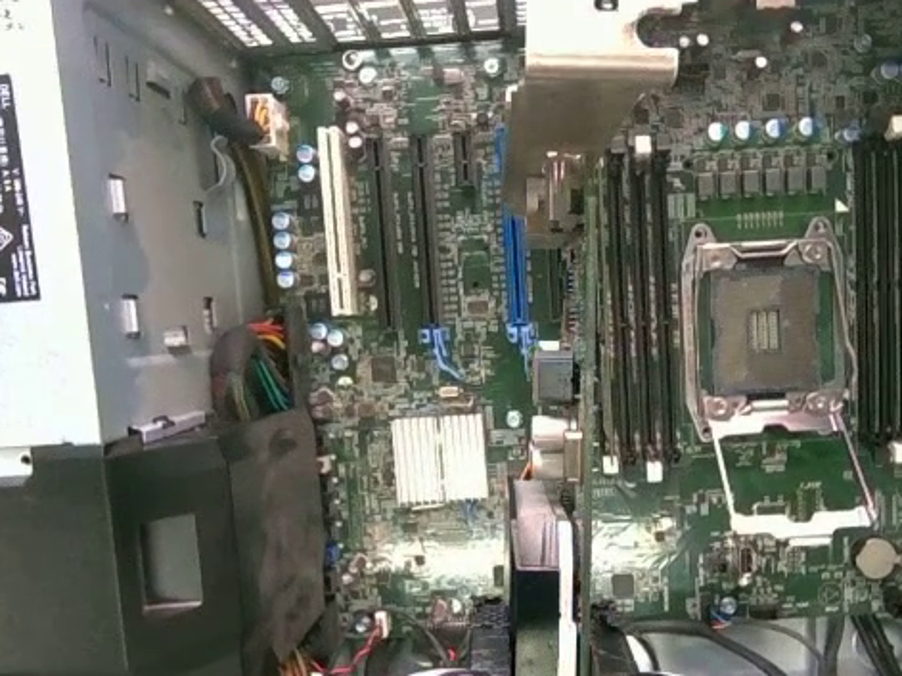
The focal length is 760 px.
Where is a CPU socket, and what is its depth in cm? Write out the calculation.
Pixel: (768, 355)
Endpoints: (755, 243), (790, 541)
Size in the image = √((790 - 755)² + (541 - 243)²) = 300 px
Real size ≈ 13.8 cm
Distance = focal length · real size / size in the image = 760 · 13.8 / 300 = 35.0 cm
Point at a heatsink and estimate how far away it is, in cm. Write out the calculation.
Pixel: (437, 450)
Endpoints: (395, 462), (485, 457)
Size in the image = √((485 - 395)² + (462 - 457)²) = 90 px
Real size ≈ 4.4 cm
Distance = focal length · real size / size in the image = 760 · 4.4 / 90 = 37.2 cm
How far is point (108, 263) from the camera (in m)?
0.234
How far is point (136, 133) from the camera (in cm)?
25.6
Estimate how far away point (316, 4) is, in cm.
30.3
